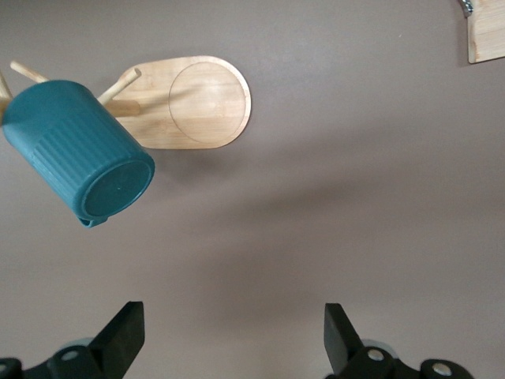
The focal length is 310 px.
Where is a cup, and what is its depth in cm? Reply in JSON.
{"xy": [67, 136], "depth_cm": 24.4}
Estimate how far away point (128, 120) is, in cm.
48.8
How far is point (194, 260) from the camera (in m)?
0.554
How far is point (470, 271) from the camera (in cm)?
51.5
